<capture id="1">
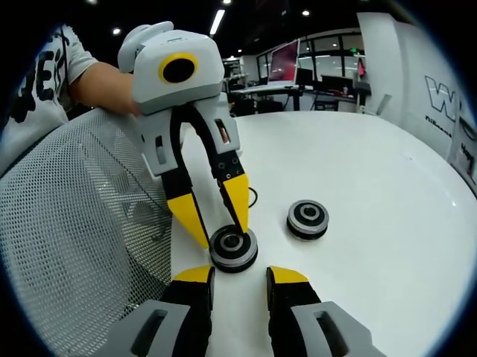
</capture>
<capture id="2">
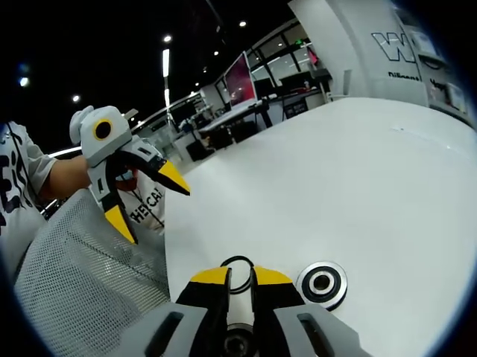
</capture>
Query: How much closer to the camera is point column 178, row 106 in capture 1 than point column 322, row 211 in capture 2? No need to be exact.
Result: 4 centimetres
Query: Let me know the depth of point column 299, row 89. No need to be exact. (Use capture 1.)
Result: approx. 52 centimetres
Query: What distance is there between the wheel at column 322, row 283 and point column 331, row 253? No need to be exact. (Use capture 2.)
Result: approx. 4 centimetres
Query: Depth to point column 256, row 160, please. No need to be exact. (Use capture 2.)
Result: approx. 37 centimetres
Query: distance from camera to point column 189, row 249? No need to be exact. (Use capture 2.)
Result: approx. 21 centimetres
